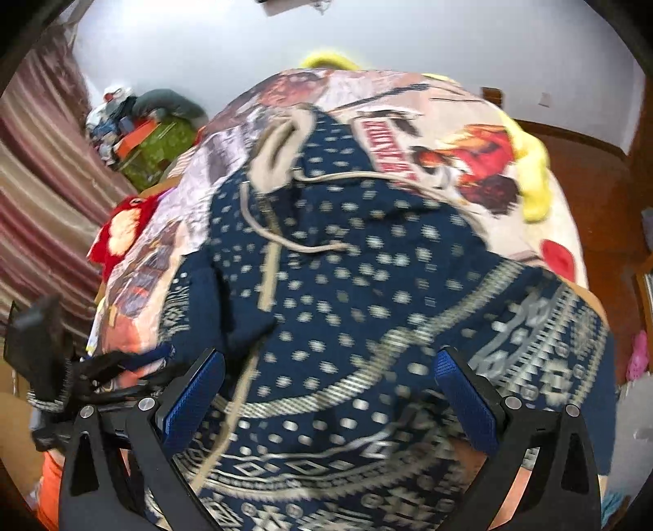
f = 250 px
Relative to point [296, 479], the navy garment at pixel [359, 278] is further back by 93 millimetres.
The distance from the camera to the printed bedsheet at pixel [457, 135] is 295 millimetres.
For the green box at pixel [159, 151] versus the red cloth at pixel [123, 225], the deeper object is the green box.
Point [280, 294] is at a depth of 275 millimetres.
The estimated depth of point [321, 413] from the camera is 190 millimetres.
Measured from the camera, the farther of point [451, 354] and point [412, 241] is point [412, 241].
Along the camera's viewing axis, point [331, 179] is 254 millimetres out.
